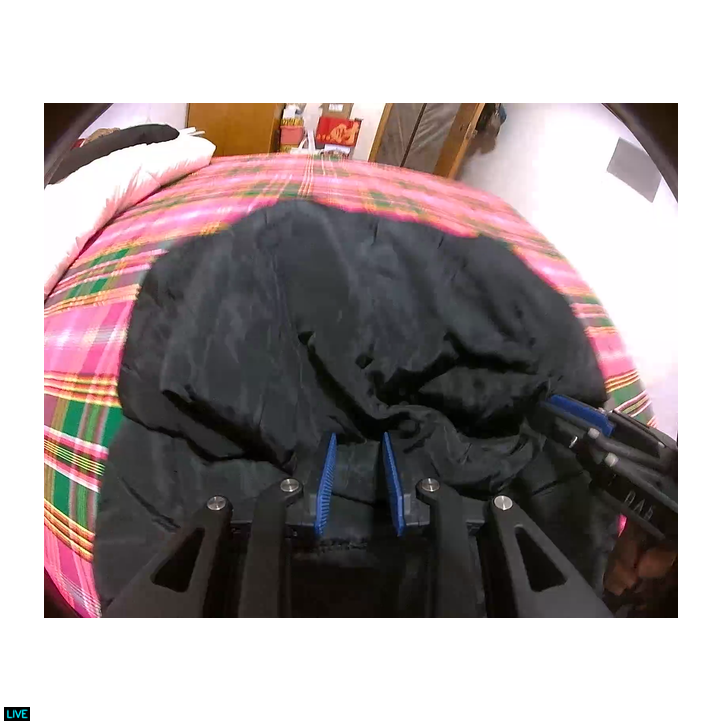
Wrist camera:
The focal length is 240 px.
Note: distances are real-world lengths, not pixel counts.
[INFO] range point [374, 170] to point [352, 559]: 98 centimeters
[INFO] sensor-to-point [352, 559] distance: 8 centimeters
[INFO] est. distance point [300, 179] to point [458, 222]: 40 centimeters
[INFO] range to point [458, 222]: 47 centimeters
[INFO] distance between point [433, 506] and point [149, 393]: 15 centimeters
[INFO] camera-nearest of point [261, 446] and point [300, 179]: Point [261, 446]
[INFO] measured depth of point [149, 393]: 10 centimeters
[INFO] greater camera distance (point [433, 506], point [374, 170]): Point [374, 170]
